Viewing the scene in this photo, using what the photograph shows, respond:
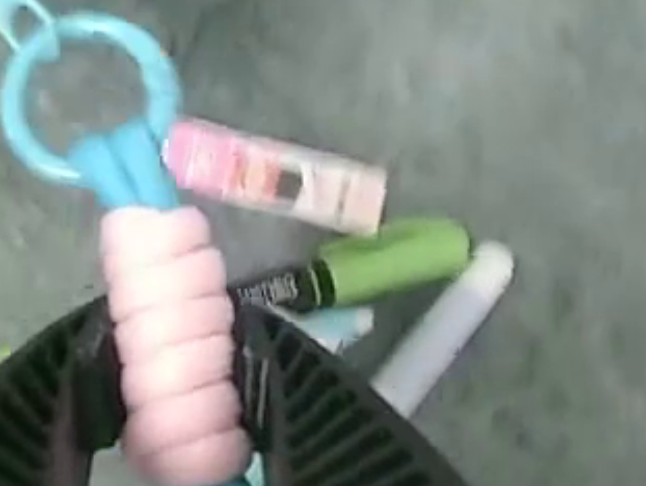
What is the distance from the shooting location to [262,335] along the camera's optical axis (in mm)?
128

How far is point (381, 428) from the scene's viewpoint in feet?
0.351

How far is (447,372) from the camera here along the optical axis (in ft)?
0.849

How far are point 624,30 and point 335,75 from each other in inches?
3.63

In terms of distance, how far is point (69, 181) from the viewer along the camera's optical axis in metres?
0.227

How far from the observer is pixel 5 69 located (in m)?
0.226

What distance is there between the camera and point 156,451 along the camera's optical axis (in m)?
0.122

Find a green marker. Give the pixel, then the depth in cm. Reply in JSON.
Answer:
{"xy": [383, 258], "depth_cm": 24.6}

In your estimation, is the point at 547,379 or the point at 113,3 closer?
the point at 113,3

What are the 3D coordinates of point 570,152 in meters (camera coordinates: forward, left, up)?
(0.275, -0.071, 0.026)

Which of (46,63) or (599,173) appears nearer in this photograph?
(46,63)

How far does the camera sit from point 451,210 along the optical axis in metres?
0.262

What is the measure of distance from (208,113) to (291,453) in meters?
0.151

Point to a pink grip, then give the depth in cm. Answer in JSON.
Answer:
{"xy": [175, 262], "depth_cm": 13.0}

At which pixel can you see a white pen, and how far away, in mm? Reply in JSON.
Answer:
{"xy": [445, 325], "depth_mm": 255}

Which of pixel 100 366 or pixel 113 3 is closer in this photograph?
pixel 100 366

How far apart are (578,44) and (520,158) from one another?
0.040m

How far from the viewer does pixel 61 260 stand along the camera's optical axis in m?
0.229

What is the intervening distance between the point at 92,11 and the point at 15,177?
0.155 feet

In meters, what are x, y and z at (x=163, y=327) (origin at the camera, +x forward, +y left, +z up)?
(0.126, 0.022, -0.011)
